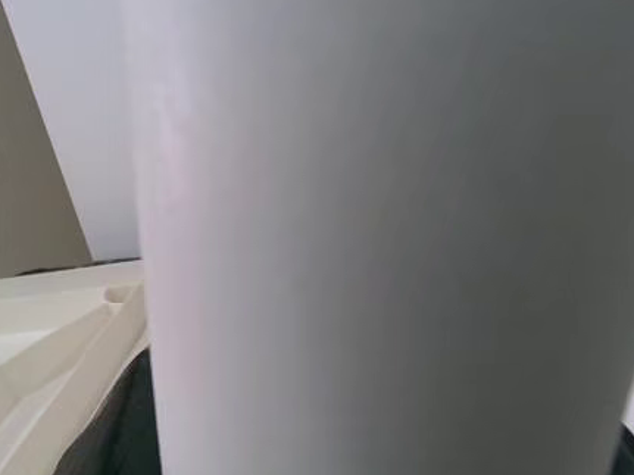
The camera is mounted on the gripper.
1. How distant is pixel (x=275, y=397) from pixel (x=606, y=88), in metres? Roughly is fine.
They're about 0.04 m apart.
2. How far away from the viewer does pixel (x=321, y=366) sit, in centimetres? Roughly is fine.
5 cm, roughly.
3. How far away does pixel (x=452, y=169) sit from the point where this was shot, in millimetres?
Its depth is about 45 mm.
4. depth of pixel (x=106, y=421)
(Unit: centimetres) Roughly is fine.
The camera is 7 cm from pixel (x=106, y=421).
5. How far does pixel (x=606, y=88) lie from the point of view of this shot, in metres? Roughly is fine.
Around 0.05 m.
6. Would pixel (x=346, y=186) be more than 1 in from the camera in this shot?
Yes.
